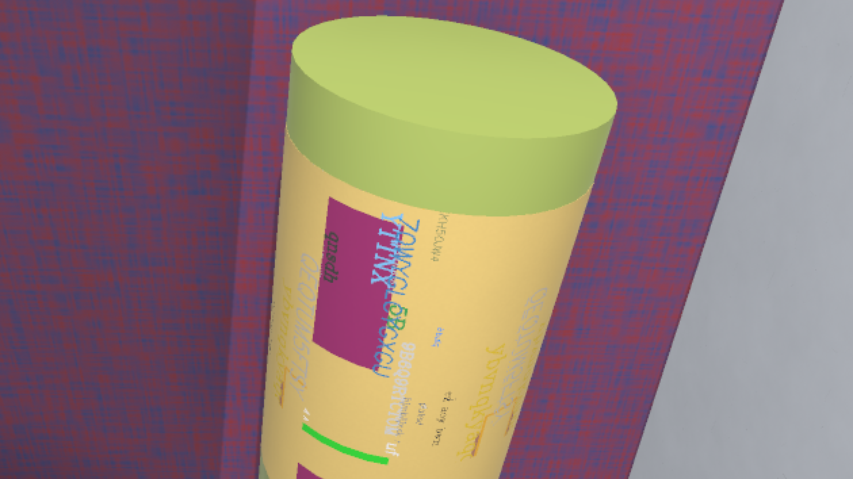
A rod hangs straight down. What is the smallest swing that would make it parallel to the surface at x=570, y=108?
0°
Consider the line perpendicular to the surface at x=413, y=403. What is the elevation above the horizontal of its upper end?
90°
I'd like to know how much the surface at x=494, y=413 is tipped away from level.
36°
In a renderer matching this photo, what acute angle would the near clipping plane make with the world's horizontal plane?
32°
